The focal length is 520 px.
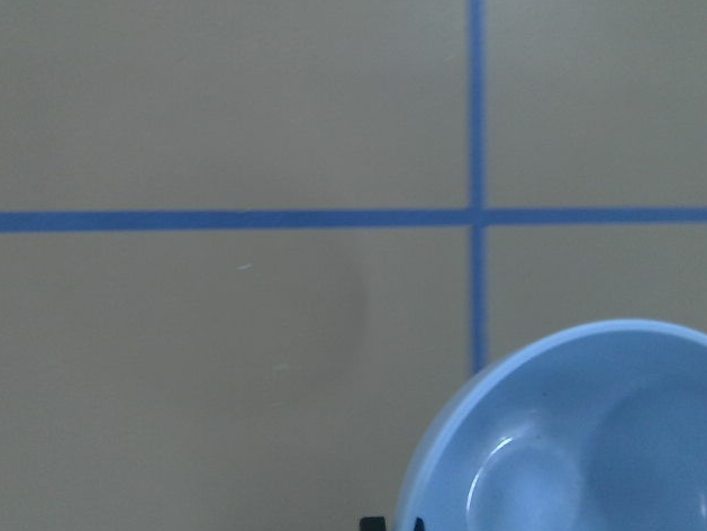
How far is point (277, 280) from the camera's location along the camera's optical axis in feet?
0.905

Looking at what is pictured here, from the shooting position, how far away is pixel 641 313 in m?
0.327

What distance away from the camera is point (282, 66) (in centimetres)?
27.6

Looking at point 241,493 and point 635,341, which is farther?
point 241,493

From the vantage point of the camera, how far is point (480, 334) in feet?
0.991

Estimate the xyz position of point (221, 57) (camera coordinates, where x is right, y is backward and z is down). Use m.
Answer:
(-0.068, -0.269, -0.107)

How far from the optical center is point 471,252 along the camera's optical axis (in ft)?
0.987

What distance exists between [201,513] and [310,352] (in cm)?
9.8

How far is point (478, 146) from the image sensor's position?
0.301 meters

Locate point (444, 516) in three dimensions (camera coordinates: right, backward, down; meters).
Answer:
(0.032, -0.180, 0.087)

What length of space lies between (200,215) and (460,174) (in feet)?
0.477

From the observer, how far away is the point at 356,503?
0.286m

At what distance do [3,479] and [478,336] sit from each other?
0.253 m

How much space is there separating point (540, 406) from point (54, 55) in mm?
268

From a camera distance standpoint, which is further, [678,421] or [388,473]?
[388,473]

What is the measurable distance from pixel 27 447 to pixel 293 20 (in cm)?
25.2

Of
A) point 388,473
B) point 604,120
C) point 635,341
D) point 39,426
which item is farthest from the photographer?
point 604,120

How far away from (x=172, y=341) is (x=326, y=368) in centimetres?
8.1

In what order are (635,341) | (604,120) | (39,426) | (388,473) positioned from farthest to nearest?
(604,120) → (388,473) → (39,426) → (635,341)

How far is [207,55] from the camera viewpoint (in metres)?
0.267

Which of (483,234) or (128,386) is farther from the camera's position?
(483,234)

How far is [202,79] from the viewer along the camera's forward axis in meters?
0.267

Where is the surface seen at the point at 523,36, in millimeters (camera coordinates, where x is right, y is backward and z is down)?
(100, -307, -135)
